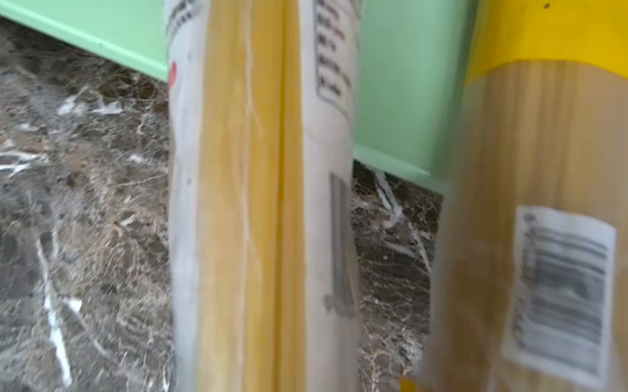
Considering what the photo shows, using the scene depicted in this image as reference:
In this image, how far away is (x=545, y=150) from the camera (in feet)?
0.418

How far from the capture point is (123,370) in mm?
228

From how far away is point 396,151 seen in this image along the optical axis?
153 mm

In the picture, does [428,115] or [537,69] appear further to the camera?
[428,115]

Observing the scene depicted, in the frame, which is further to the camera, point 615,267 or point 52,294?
point 52,294

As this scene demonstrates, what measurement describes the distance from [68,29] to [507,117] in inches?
6.27

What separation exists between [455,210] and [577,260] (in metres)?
0.033

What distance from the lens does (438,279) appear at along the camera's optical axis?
13.5 centimetres

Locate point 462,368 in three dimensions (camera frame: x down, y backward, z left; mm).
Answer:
(42, -117, -38)

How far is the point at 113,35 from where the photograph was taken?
144 millimetres

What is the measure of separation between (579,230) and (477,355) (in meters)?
0.041

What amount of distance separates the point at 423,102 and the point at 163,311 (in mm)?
185

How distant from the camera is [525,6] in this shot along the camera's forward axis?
0.145 meters

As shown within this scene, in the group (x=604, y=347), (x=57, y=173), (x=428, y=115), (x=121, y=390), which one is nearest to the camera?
(x=604, y=347)

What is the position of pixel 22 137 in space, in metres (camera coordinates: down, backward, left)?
(-0.037, -0.248, 0.200)

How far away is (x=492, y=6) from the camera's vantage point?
0.154 metres

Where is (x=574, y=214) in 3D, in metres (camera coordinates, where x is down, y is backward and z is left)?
(0.004, -0.120, -0.068)

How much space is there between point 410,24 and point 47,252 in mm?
239

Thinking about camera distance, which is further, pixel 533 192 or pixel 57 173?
pixel 57 173

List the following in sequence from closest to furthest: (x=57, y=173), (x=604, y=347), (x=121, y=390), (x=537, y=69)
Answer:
(x=604, y=347) → (x=537, y=69) → (x=121, y=390) → (x=57, y=173)

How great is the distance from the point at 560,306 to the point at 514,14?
0.090m

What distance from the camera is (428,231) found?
0.286 metres

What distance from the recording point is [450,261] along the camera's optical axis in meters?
0.133
